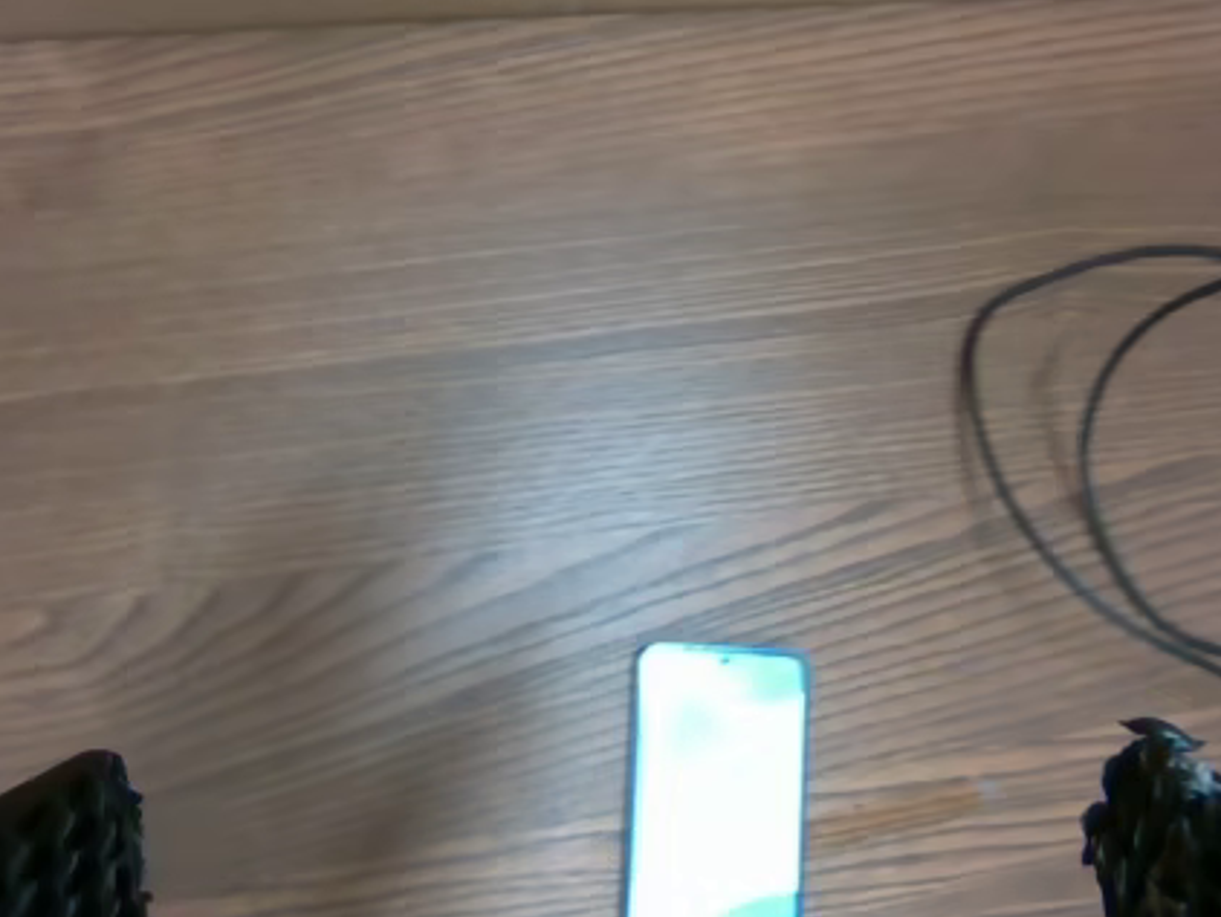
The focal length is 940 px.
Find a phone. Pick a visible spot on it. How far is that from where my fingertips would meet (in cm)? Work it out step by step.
Where the fingertips would meet: at (583, 803), depth: about 9.5 cm
Phone: at (721, 695), depth: about 40.9 cm
Forward = object depth - fingertip depth = 40.9 - 9.5 = 31.4 cm
Right of the fingertips: about 5.7 cm
Down from the fingertips: about 6.4 cm
Straight-line distance = sqrt(forward^2 + right^2 + down^2) = sqrt(31.4^2 + 5.7^2 + 6.4^2) = 32.5 cm
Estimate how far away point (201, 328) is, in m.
0.411
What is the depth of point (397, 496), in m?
0.412
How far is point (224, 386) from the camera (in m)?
0.409
